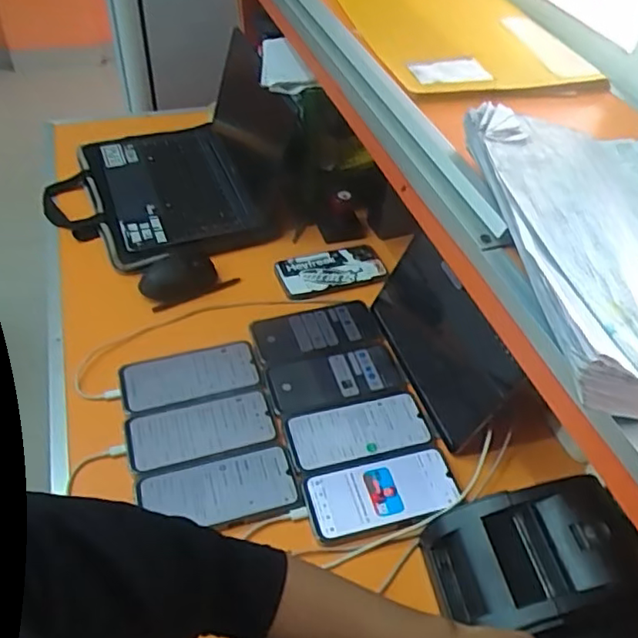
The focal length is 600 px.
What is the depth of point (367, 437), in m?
0.72
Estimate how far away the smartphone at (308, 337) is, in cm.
83.6
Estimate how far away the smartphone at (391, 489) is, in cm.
66.8
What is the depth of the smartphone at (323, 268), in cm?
92.5
